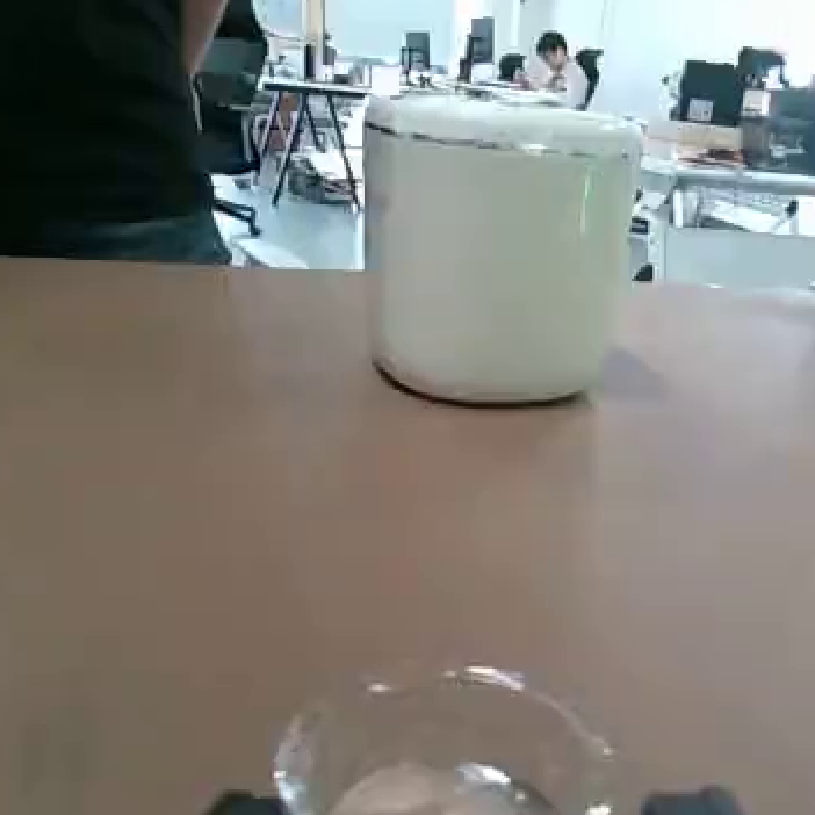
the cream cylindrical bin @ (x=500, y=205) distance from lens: 40 centimetres.
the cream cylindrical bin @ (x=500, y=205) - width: 13 centimetres.
